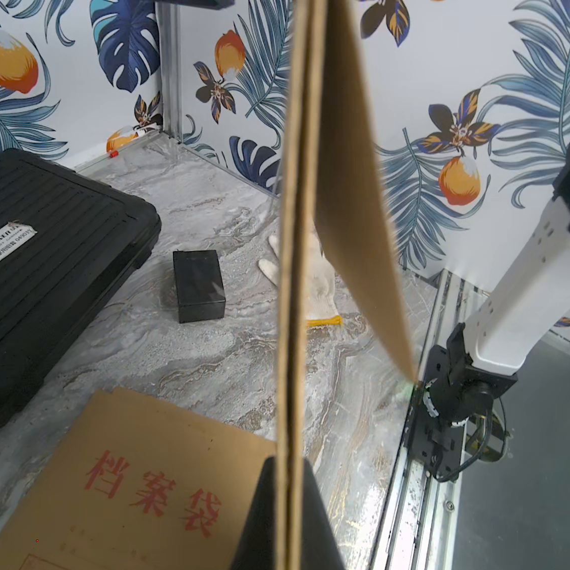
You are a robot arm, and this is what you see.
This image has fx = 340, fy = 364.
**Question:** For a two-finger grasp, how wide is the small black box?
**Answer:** about 7cm

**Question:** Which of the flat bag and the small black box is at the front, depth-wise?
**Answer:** the flat bag

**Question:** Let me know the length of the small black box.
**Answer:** about 11cm

